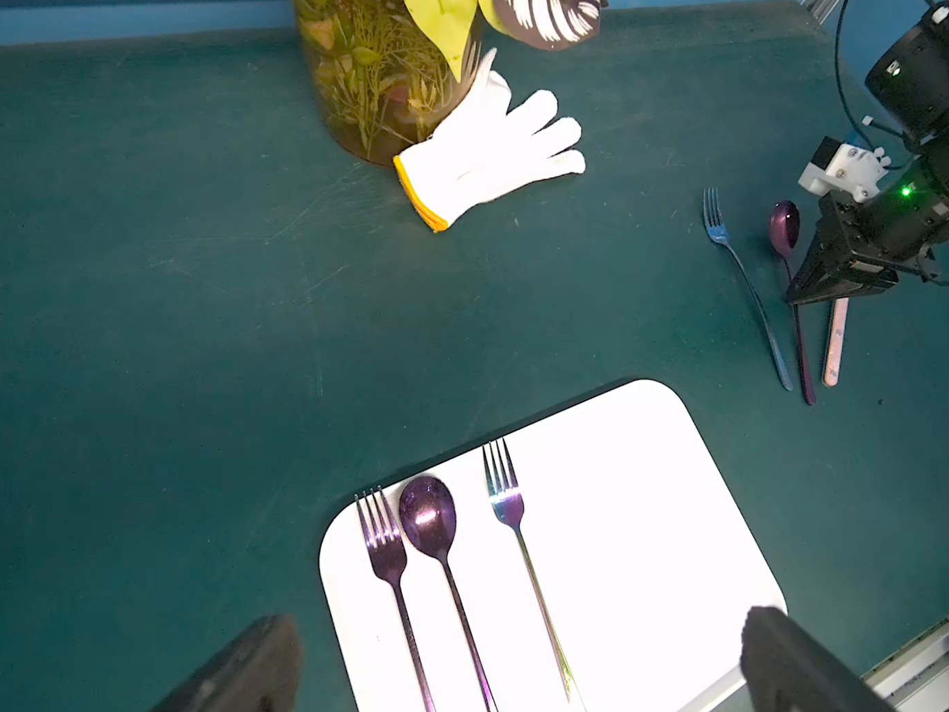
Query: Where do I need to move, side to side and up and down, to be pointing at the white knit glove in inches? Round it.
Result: left 1 in, then up 2 in
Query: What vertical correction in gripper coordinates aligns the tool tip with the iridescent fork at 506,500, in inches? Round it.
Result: down 6 in
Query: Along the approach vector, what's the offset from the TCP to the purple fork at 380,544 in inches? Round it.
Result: approx. 6 in
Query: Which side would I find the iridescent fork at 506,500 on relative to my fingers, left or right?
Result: left
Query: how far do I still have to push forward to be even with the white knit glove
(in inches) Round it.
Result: approx. 16 in
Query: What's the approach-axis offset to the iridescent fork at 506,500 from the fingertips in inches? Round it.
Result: approx. 8 in
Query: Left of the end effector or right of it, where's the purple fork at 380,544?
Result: left
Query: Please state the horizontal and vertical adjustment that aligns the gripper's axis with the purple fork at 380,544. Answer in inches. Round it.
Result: left 4 in, then down 6 in
